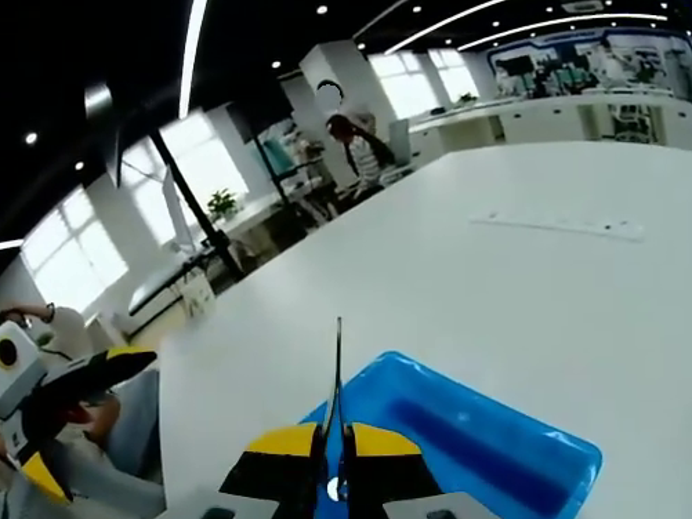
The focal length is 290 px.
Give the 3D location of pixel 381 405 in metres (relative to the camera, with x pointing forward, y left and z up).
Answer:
(0.201, -0.028, -0.110)

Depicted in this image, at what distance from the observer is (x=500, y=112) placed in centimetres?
212.8

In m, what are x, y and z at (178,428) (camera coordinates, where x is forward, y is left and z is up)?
(0.280, 0.213, -0.213)

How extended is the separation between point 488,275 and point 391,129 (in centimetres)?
210.4

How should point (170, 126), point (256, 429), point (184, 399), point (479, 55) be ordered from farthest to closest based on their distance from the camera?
point (479, 55), point (170, 126), point (184, 399), point (256, 429)

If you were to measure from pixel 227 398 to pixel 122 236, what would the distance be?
167.43 inches

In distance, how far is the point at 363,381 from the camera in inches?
7.60

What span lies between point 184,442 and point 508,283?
1.372 ft

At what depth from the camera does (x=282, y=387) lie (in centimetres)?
29.1

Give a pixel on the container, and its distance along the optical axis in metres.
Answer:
(492, 449), 0.136 metres

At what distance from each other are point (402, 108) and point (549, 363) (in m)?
5.62

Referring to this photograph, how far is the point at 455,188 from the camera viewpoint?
0.64 metres

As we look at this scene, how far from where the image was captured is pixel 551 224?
1.123 feet

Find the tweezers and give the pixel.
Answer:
(339, 378)

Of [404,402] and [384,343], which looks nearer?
[404,402]

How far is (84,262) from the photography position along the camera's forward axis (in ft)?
9.63

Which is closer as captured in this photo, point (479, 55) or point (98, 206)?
point (98, 206)

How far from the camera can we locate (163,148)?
0.72 meters

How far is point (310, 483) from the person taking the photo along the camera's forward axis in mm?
57
